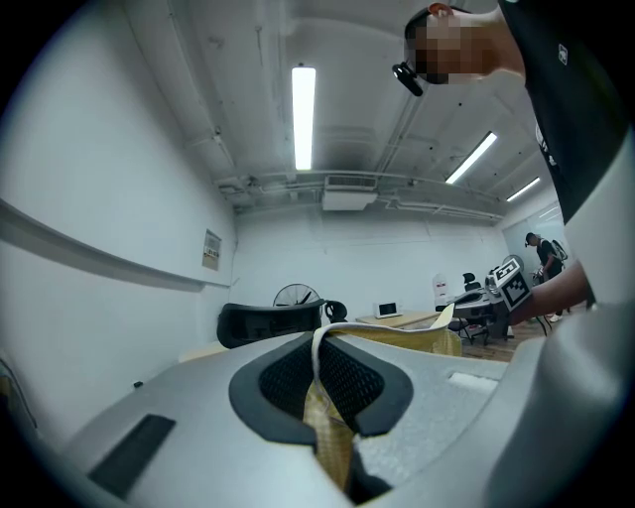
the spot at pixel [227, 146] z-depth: 1.7 metres
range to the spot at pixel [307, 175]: 2.7 metres
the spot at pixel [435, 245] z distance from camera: 3.2 metres
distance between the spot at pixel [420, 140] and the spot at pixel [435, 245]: 2.4 metres
